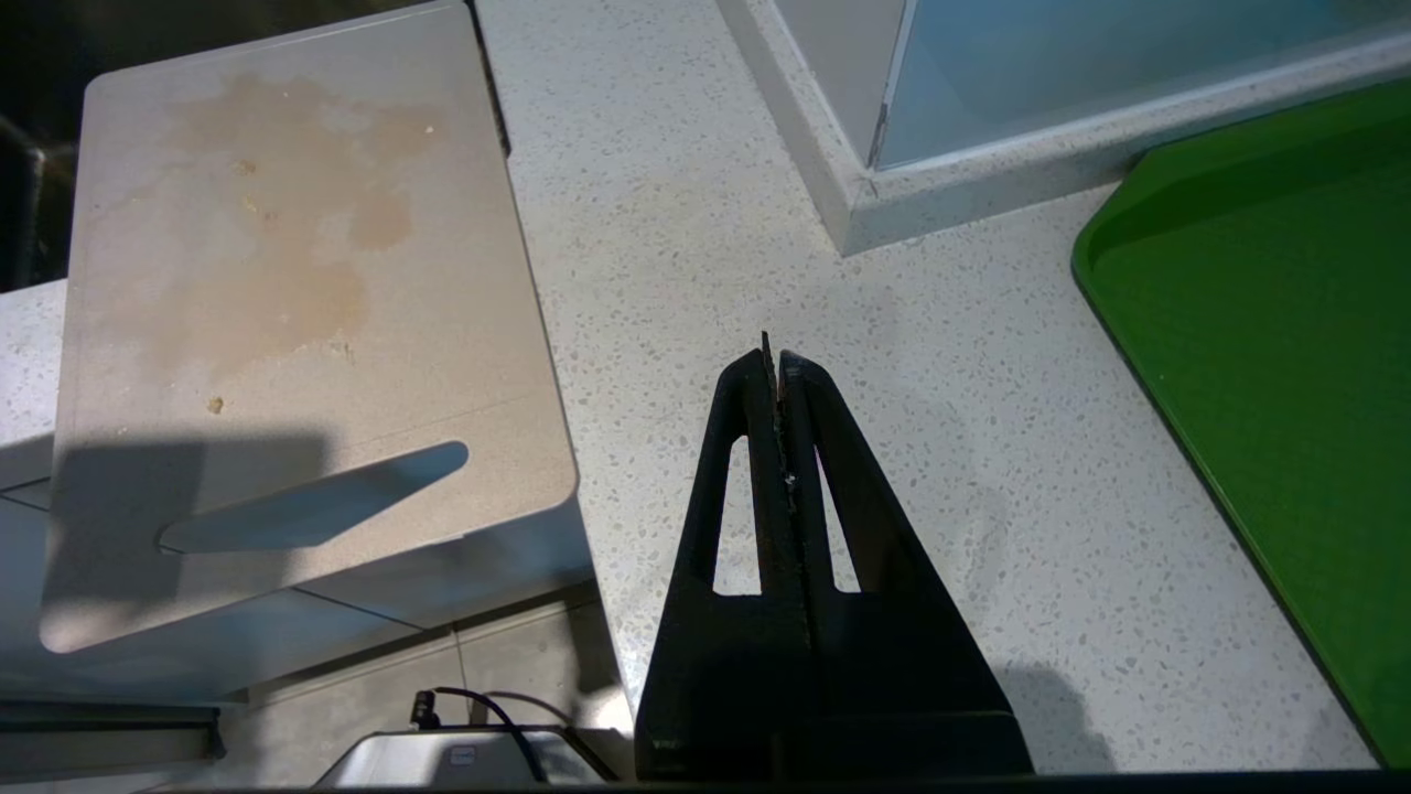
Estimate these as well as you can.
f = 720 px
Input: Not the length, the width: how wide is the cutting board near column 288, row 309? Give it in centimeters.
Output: Roughly 25.0 cm.
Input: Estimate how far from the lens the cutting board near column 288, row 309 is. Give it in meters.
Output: Roughly 0.384 m.
